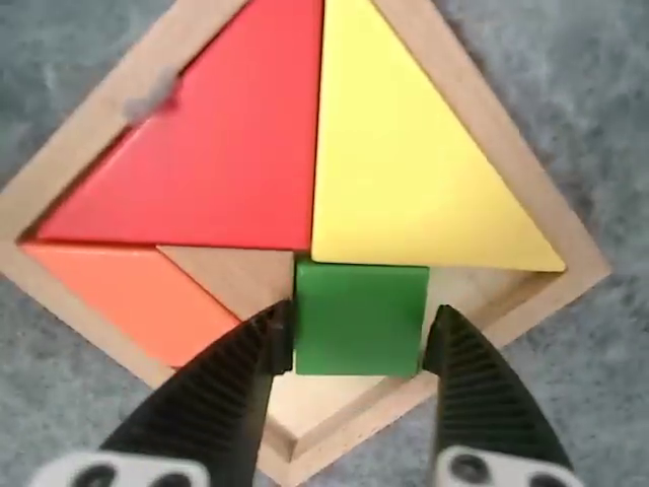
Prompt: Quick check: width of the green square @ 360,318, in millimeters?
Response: About 35 mm

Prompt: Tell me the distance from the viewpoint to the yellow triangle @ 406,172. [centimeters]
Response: About 11.3 cm

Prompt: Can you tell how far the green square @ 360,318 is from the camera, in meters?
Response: About 0.126 m

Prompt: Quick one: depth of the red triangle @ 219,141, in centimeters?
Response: About 10.9 cm

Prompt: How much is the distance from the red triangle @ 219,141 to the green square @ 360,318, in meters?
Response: About 0.059 m

